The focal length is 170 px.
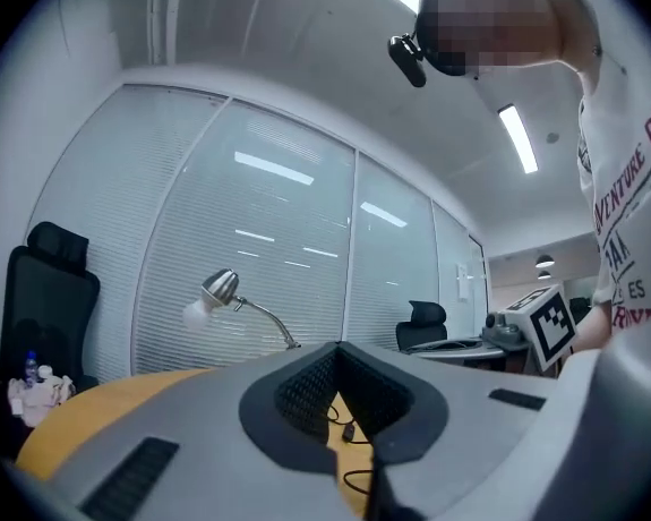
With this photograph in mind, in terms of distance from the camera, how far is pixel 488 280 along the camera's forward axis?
227.9 cm

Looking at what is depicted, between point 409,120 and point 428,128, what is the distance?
325 millimetres

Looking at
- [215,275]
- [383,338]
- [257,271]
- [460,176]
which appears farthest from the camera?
[460,176]

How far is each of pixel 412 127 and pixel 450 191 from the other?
111.1 centimetres

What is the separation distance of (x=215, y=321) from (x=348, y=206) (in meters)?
1.033

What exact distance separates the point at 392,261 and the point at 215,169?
130.7 centimetres

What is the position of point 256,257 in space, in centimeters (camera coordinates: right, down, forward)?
(-34.8, -1.4, 83.3)

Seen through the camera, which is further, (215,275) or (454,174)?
(454,174)

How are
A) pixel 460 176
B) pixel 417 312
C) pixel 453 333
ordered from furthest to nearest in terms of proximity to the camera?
1. pixel 460 176
2. pixel 453 333
3. pixel 417 312

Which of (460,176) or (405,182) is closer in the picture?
(405,182)

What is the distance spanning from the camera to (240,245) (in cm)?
80.9

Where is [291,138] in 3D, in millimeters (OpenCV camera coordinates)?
(-251, -864, 1057)

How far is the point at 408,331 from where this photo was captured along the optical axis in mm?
921

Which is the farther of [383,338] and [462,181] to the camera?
[462,181]

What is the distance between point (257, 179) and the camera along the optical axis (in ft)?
2.964

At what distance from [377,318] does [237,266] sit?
2.956 ft

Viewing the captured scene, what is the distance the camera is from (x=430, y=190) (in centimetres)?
181.5

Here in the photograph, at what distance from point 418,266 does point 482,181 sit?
225.6 centimetres

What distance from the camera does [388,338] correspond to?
1081 millimetres

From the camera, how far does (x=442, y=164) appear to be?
2100mm

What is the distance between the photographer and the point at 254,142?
3.054 ft

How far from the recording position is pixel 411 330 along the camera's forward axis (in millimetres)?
936

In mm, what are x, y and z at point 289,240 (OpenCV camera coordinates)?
(-199, -108, 922)
